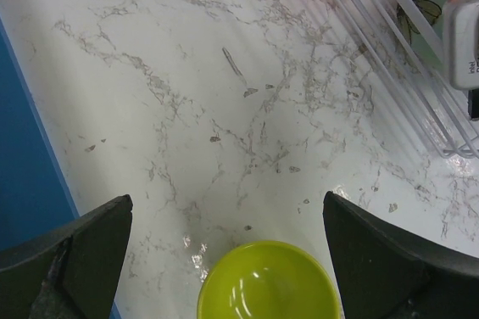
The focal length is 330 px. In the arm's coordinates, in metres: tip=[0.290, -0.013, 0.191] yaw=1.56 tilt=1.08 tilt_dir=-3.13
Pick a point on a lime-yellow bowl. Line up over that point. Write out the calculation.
Lime-yellow bowl: pixel (268, 304)
Where the gripper would land: (235, 216)
Gap right in the picture ≈ 0.029 m
Gap up in the picture ≈ -0.079 m
Picture right, in the arm's axes = (cos(yaw), sin(yaw)) = (cos(1.56), sin(1.56)) = (0.011, 1.000)
Picture up, in the arm's axes = (-sin(yaw), cos(yaw)) = (-1.000, 0.011)
Move = gap right × picture right + gap up × picture up = 0.029 × (0.011, 1.000) + (-0.079) × (-1.000, 0.011) = (0.079, 0.028) m
New position = tip + move = (0.290, -0.013) + (0.079, 0.028) = (0.369, 0.015) m
Distance to move = √(0.079² + 0.028²) = 0.084 m
Already lined up (within 0.02 m)? 0.084 ≥ 0.02, so no
